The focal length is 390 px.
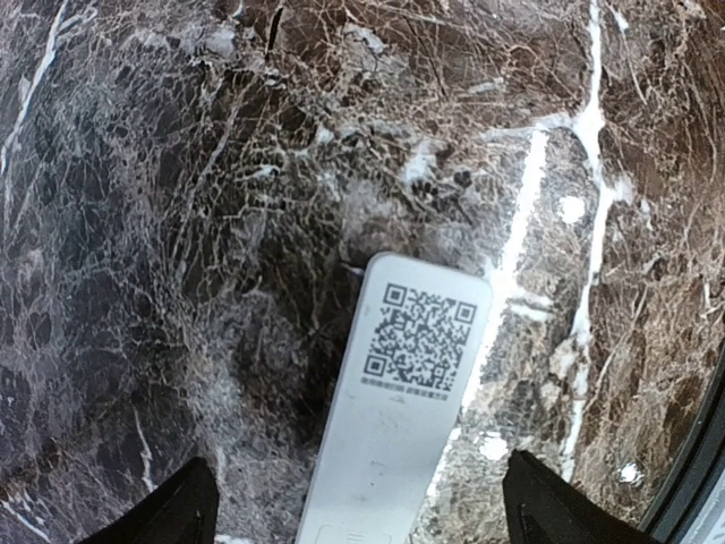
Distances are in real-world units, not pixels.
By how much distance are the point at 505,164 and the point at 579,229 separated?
1.38 inches

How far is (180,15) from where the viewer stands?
111 mm

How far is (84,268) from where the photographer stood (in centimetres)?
12.0

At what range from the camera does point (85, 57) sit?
11.2 cm

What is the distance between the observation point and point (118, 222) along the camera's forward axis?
118 mm

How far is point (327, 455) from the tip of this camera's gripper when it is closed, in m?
0.015

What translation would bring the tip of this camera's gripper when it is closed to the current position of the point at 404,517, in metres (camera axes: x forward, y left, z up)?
(0.014, -0.014, -0.023)

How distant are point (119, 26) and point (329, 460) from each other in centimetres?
17.1

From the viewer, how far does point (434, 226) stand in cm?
11.9

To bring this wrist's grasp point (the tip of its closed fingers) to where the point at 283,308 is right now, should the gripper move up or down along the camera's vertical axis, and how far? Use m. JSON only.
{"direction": "up", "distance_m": 0.043}

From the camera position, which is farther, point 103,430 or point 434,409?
point 103,430

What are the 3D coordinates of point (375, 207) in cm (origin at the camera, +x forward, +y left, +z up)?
(11.8, -0.7, 2.0)

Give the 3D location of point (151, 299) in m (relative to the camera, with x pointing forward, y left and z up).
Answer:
(0.121, 0.069, -0.009)

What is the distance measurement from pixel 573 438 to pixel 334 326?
0.104 metres

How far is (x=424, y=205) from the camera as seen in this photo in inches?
4.66

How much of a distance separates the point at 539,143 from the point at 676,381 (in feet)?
0.399

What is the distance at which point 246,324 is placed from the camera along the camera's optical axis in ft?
0.400

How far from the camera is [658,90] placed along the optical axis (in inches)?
4.45

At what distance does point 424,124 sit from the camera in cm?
11.6

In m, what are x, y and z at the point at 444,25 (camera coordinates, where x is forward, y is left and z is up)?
(0.112, -0.031, 0.085)

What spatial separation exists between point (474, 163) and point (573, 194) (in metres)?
0.038

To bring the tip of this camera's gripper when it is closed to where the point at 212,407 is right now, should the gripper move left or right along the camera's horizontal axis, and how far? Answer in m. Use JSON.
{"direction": "left", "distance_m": 0.052}

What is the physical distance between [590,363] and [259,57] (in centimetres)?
15.9
